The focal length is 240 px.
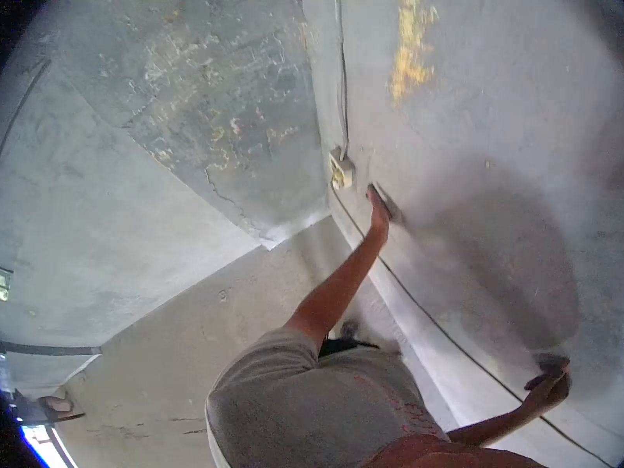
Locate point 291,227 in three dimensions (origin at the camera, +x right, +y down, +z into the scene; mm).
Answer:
(-122, -40, 1439)

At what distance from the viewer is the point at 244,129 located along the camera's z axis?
2.087 ft

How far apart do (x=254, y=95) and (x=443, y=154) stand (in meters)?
0.496

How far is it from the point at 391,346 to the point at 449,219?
129.2cm

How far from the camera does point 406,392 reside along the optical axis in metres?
0.315

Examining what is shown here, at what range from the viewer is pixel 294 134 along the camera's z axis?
0.759 m

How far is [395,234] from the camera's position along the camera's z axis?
2.135 feet

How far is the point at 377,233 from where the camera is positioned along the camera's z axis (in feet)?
1.729

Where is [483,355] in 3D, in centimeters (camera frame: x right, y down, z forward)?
(40.9, 30.1, 41.6)

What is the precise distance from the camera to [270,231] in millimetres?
1348

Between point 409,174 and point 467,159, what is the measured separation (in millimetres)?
165

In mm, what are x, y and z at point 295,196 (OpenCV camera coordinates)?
(-78, -179, 1132)

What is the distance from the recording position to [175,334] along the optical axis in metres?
1.413

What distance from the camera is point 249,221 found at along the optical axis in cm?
114.1

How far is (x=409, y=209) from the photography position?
49.0 cm

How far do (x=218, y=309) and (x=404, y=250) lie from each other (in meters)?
1.289

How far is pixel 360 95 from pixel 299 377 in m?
0.485
